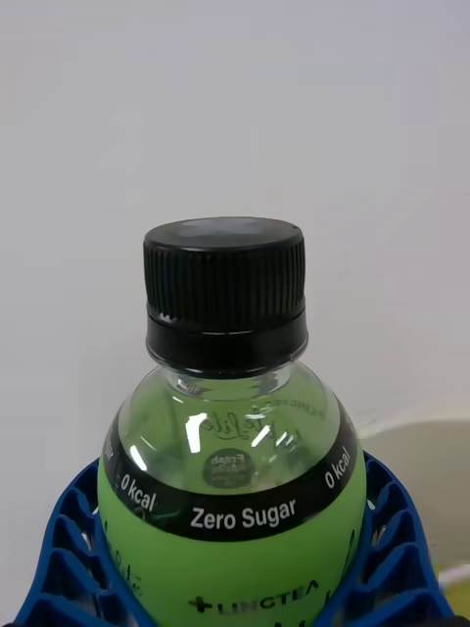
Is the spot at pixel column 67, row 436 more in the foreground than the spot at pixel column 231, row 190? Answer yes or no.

No.

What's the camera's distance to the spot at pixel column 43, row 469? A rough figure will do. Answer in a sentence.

The range from the camera to the spot at pixel column 43, row 469 is 0.47 metres.

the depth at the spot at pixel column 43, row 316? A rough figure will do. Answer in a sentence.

The picture puts the spot at pixel column 43, row 316 at a depth of 0.43 metres.

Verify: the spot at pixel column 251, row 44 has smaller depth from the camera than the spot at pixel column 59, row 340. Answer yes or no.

Yes.

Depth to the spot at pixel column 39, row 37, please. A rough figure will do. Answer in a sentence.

Looking through the camera, the spot at pixel column 39, row 37 is about 0.37 metres away.

